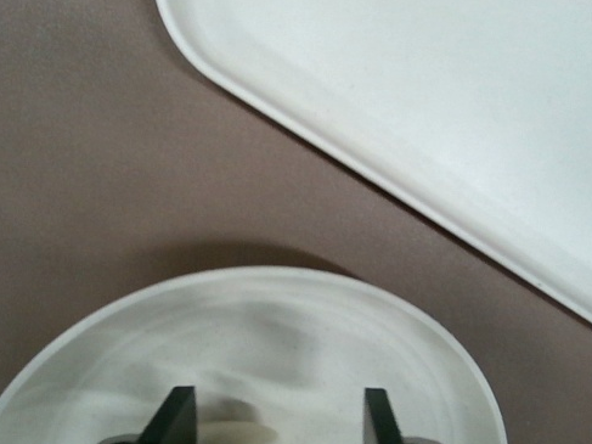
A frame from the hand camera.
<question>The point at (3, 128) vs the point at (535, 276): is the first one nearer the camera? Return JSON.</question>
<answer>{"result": true}</answer>
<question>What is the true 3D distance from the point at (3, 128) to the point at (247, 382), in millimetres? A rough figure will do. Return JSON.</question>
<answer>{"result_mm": 115}</answer>
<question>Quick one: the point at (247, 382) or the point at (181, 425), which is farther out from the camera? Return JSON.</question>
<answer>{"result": "point at (247, 382)"}</answer>
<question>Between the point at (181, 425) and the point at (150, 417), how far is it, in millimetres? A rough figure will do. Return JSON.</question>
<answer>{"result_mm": 33}</answer>
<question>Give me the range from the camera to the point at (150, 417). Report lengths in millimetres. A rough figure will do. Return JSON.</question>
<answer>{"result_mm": 166}</answer>
